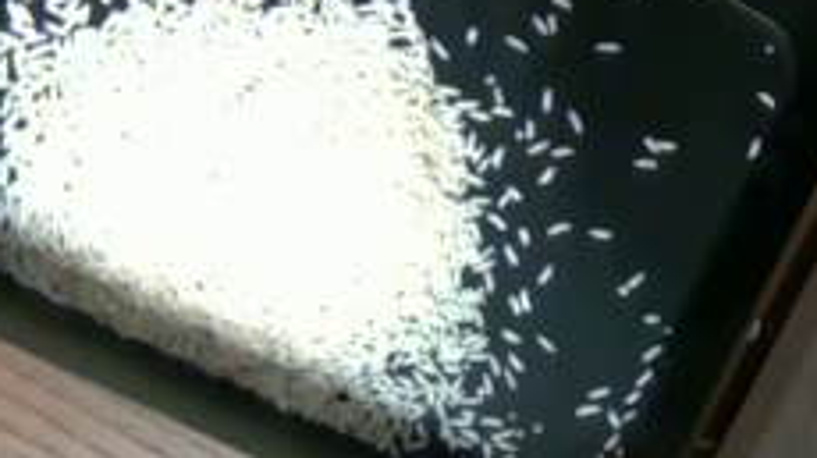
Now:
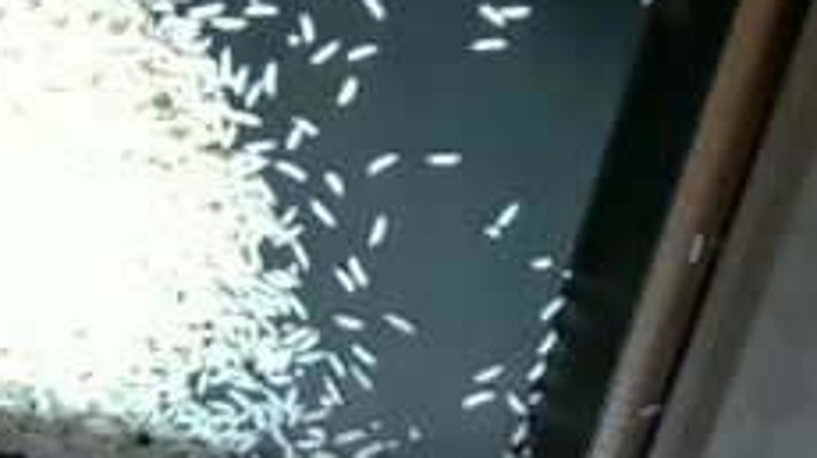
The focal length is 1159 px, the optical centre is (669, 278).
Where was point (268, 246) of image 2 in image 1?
[468, 271]
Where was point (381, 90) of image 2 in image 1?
[569, 179]
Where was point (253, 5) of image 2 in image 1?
[498, 107]
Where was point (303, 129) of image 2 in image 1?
[511, 195]
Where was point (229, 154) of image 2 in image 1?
[459, 201]
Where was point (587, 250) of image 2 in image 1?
[687, 315]
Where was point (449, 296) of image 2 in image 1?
[583, 330]
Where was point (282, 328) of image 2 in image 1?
[463, 331]
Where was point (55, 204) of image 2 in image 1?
[333, 212]
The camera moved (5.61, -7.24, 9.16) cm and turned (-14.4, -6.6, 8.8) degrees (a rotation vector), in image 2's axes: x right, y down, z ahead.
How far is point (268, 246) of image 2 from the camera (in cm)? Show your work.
Same point in image 1: (468, 271)
Lens distortion: small
Corrected for the turn = (468, 271) rotated by (14.4, 6.6, -8.8) degrees = (578, -2)
Shift in x = 578 - 268 = 310 px
Pixels from centre = 578 - 669 = -91 px
Depth = (focal length * move right - pixels from centre * move ahead) / shift = (1159 * 5.61 - (-91) * 9.16) / 310 = (6501.99 - (-833.56)) / 310 = 7335.55 / 310 = 23.7 cm
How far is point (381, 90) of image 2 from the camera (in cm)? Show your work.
Same point in image 1: (569, 179)
Lens distortion: small
Corrected for the turn = (569, 179) rotated by (14.4, 6.6, -8.8) degrees = (663, -118)
Shift in x = 663 - 381 = 282 px
Pixels from centre = 663 - 669 = -6 px
Depth = (focal length * move right - pixels from centre * move ahead) / shift = (1159 * 5.61 - (-6) * 9.16) / 282 = (6501.99 - (-54.96)) / 282 = 6556.95 / 282 = 23.3 cm
